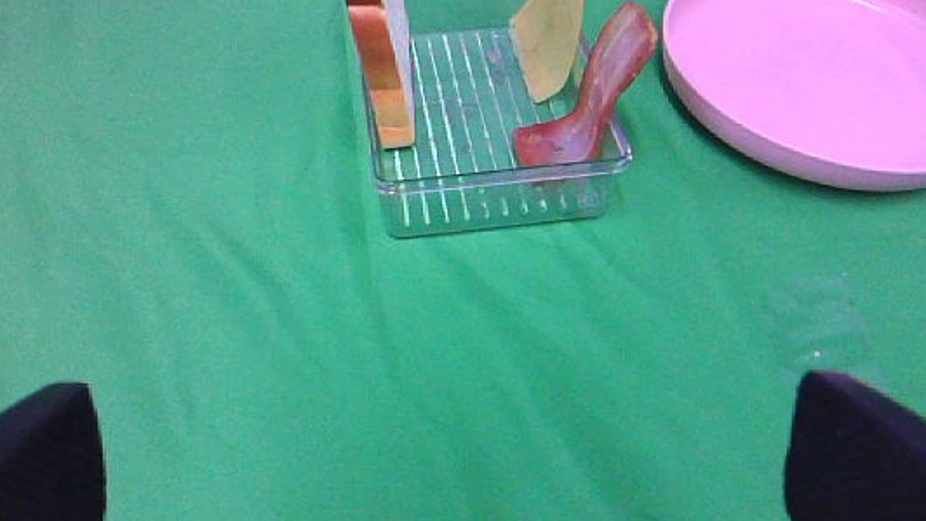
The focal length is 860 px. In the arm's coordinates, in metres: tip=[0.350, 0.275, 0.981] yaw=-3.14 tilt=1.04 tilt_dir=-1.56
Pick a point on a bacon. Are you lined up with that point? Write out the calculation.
Bacon: at (624, 49)
Where the gripper would land if lowered vertically: below the image
Offset right in the image ~ 0.097 m
Offset up in the image ~ 0.296 m
Image right, in the arm's axes = (cos(yaw), sin(yaw)) = (cos(-3.14), sin(-3.14)) = (-1.000, -0.002)
Image up, in the arm's axes = (-sin(yaw), cos(yaw)) = (0.002, -1.000)
Move = offset right * image right + offset up * image up = 0.097 * (-1.000, -0.002) + 0.296 * (0.002, -1.000) = (-0.096, -0.296) m
Goal = tip + move = (0.350, 0.275) + (-0.096, -0.296) = (0.254, -0.021) m
Distance to move = sqrt((-0.096)**2 + (-0.296)**2) = 0.311 m
Lined up (within 0.02 m)? 0.311 >= 0.02, so no
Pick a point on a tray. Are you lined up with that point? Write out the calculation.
Tray: at (460, 180)
Where the gripper would land if lowered vertically: below the image
Offset right in the image ~ 0.012 m
Offset up in the image ~ 0.235 m
Image right, in the arm's axes = (cos(yaw), sin(yaw)) = (cos(-3.14), sin(-3.14)) = (-1.000, -0.002)
Image up, in the arm's axes = (-sin(yaw), cos(yaw)) = (0.002, -1.000)
Move = offset right * image right + offset up * image up = 0.012 * (-1.000, -0.002) + 0.235 * (0.002, -1.000) = (-0.012, -0.235) m
Goal = tip + move = (0.350, 0.275) + (-0.012, -0.235) = (0.338, 0.040) m
Distance to move = sqrt((-0.012)**2 + (-0.235)**2) = 0.235 m
Lined up (within 0.02 m)? 0.235 >= 0.02, so no
